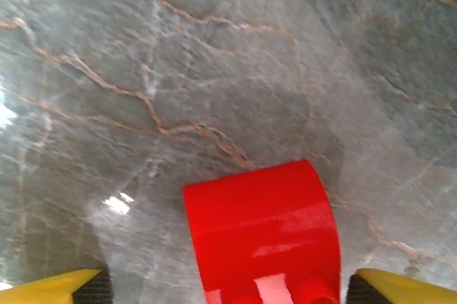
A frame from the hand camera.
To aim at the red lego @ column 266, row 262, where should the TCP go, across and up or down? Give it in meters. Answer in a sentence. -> You'd go 0.008 metres right and 0.021 metres up.
